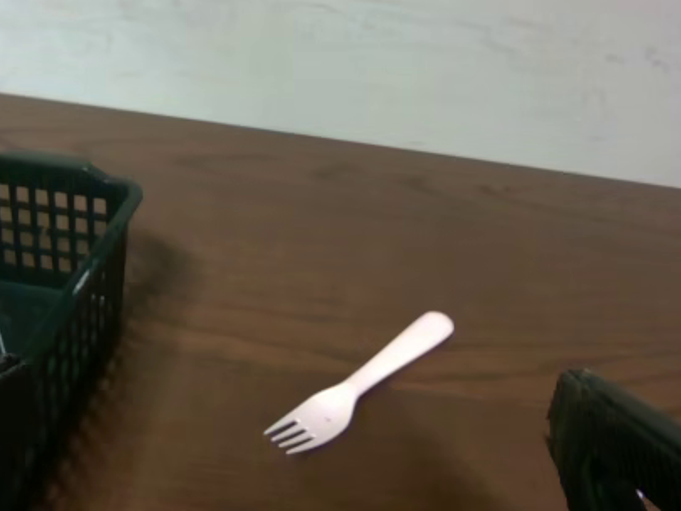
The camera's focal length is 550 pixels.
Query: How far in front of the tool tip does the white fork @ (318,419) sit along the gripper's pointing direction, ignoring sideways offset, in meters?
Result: 0.15 meters
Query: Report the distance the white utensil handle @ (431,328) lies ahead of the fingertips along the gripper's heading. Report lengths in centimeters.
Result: 22 centimeters
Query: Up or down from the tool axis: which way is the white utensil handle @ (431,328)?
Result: Down
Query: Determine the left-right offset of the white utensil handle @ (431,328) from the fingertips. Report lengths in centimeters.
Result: Right 9 centimeters
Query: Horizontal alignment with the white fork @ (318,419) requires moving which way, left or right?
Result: Right
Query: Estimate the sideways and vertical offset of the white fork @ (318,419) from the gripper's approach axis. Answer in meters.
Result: Right 0.01 meters / down 0.15 meters
